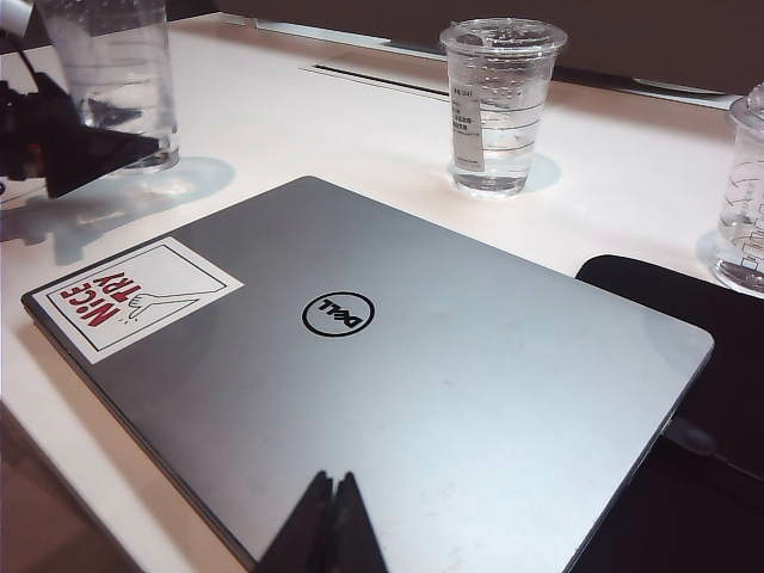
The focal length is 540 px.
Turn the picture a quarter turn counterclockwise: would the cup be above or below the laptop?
below
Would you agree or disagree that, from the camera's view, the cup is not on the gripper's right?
agree
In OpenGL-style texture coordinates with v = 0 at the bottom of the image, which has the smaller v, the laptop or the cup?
the laptop
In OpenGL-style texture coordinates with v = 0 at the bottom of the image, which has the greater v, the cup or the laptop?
the cup
